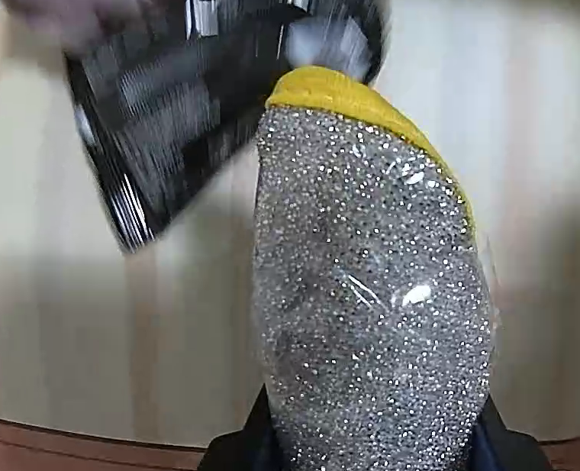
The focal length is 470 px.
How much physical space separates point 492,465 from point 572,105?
13.6cm

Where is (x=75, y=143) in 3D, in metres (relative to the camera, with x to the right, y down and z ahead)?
(-0.072, -0.031, 0.143)

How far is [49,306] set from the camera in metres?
0.14

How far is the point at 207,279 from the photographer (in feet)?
0.48

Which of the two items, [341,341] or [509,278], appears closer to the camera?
[341,341]

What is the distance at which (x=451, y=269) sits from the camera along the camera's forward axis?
8.1 centimetres

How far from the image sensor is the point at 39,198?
143 mm

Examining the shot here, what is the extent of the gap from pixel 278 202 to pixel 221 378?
0.08m

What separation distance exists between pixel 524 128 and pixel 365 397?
11.6 cm

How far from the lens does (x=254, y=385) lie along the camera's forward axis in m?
0.15

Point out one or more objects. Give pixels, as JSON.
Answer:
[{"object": "black glossy packet", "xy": [214, 96]}]

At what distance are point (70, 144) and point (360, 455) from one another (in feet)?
0.42

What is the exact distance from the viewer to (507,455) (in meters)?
0.08

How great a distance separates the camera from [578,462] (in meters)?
0.16

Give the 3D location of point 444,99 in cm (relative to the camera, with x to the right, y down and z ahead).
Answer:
(5.0, -4.6, 14.7)

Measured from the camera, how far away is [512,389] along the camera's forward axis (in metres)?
0.15

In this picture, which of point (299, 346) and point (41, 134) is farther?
point (41, 134)
